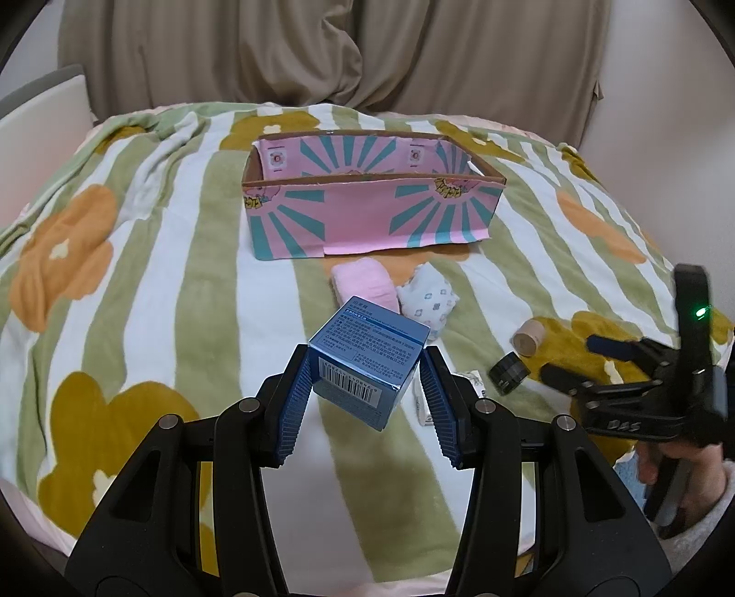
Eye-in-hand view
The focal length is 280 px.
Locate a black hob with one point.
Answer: not in the image
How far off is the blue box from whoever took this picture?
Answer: 9.6 cm
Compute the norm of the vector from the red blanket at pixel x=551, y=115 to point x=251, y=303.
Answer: no red blanket visible
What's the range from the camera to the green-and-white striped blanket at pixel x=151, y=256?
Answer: 31.8 cm
